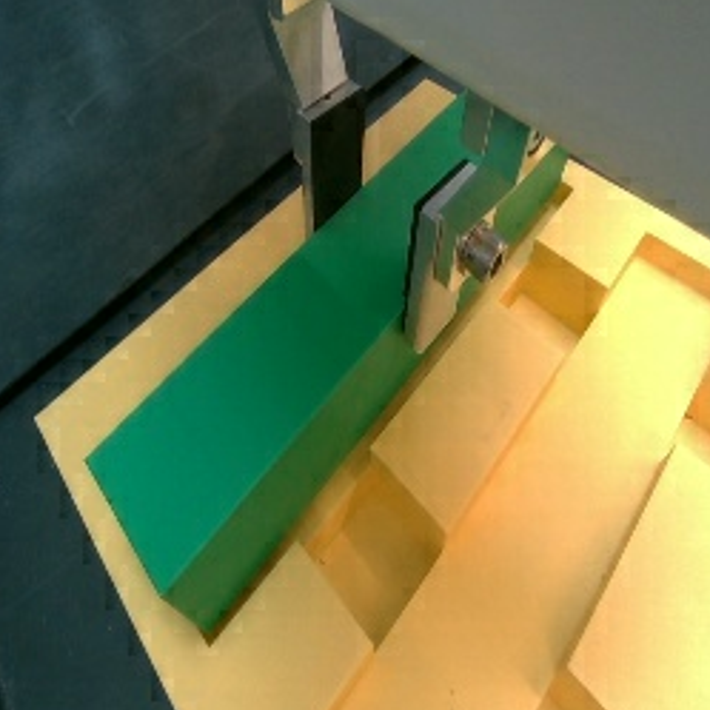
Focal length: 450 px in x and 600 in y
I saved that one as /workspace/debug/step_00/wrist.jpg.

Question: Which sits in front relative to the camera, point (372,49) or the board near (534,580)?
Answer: The board near (534,580)

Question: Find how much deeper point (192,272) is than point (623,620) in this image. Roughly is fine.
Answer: Approx. 15 cm

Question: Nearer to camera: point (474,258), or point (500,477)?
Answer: Point (474,258)

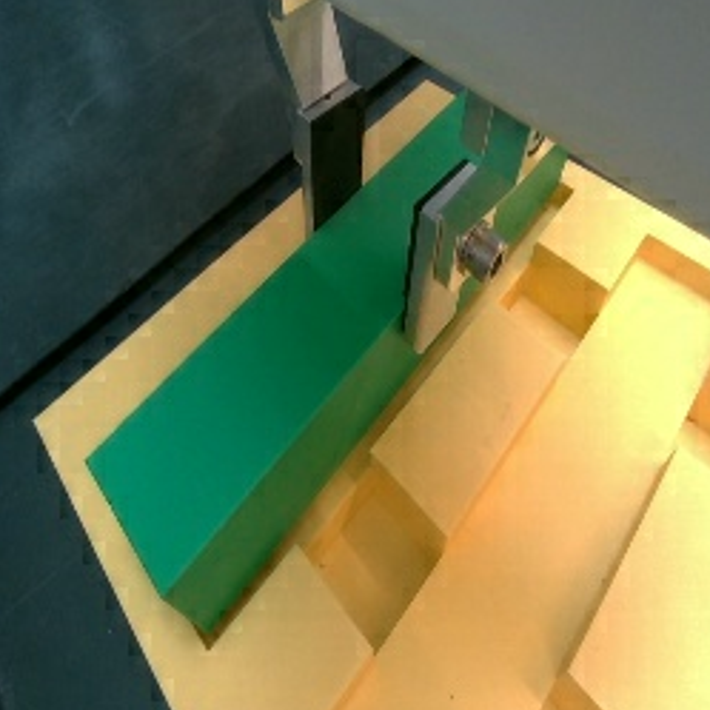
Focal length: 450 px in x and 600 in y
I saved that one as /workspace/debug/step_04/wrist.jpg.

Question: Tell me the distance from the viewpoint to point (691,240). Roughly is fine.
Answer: Approx. 19 cm

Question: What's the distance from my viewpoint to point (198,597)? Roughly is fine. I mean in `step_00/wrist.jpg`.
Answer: Approx. 11 cm

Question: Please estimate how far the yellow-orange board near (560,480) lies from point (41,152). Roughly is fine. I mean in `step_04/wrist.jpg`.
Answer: Approx. 28 cm

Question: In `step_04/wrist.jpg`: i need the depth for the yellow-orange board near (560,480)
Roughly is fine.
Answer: Approx. 15 cm

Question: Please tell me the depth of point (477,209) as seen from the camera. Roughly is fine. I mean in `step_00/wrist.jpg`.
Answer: Approx. 11 cm

